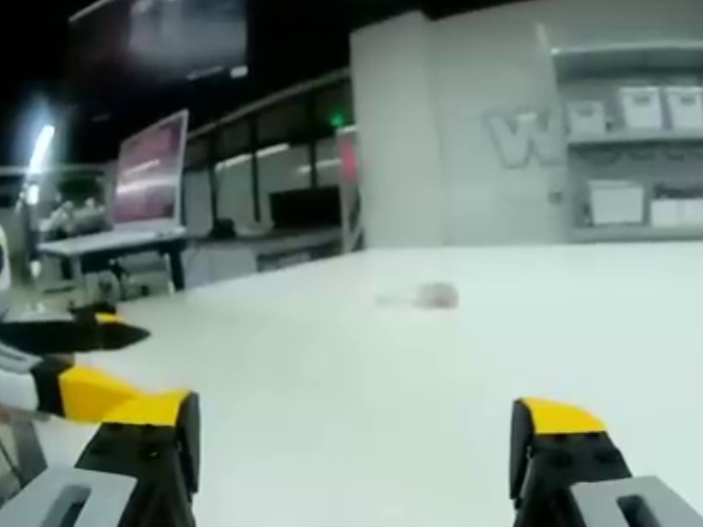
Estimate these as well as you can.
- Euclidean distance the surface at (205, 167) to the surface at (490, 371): 4778 mm
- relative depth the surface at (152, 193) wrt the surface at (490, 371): 409 mm
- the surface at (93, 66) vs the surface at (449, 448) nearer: The surface at (449, 448)
